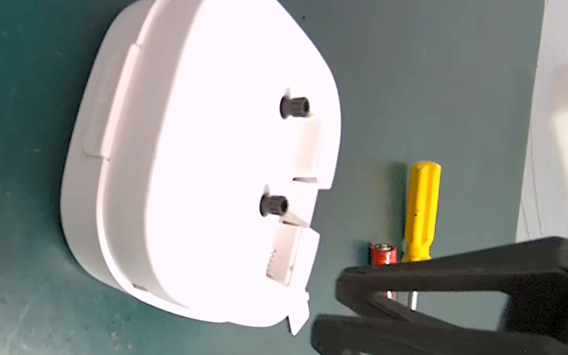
Pixel 239,192 is how far from the camera in millimetres?

142

Estimate the camera's range to pixel 75,53. Report lengths in millimetres.

130

Which of pixel 364,257 and pixel 98,121 is at the front, depth-wise?

pixel 98,121

Based on this photo, what's the distance between pixel 510,209 and pixel 364,257 in millimetres?

382

Can you tell if pixel 106,301 is more than 60mm away from the camera? Yes or no?

Yes.

Please tell me the depth of pixel 122,153 as seen from the camera. Report lengths in millimetres.

119

